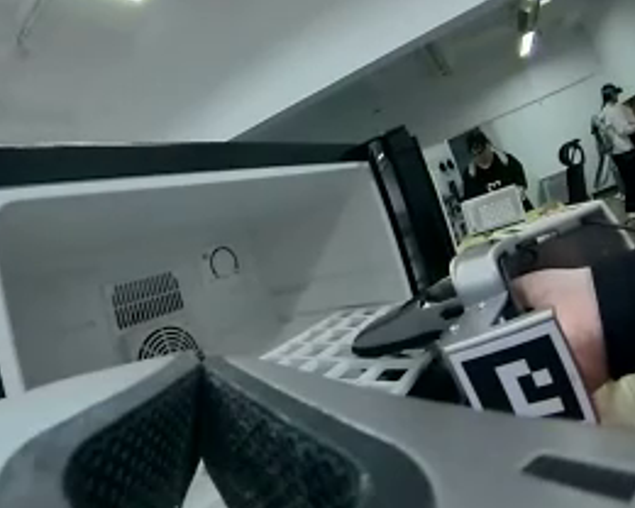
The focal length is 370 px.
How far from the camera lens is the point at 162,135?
3469 mm

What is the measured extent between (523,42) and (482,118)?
1.353 metres

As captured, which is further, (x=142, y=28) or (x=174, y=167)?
(x=142, y=28)

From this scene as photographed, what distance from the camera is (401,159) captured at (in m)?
0.401

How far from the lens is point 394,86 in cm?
603.9

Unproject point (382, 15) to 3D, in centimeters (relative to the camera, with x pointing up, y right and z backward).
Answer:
(162.5, 54.9, -234.1)

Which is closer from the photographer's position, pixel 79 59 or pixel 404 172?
pixel 404 172

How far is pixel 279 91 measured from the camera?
2793 mm

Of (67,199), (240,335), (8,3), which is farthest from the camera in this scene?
(8,3)

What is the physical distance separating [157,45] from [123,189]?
3.982 metres

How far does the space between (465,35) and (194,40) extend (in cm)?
466.8

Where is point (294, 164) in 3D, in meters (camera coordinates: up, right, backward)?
(0.073, -0.017, -0.302)

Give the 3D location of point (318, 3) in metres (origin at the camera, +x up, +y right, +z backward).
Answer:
(1.889, 0.117, -2.482)

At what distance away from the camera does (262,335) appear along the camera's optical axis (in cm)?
50.7

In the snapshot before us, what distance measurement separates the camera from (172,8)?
282.6cm

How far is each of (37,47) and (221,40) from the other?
1877mm

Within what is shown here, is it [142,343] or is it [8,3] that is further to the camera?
[8,3]

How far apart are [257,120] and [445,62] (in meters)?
4.277

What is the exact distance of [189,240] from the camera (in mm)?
444

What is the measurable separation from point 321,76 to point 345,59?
226mm

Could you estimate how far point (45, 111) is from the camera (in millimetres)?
3549

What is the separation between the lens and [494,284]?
0.696 ft

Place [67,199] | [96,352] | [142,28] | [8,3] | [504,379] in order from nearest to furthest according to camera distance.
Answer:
[67,199], [504,379], [96,352], [8,3], [142,28]
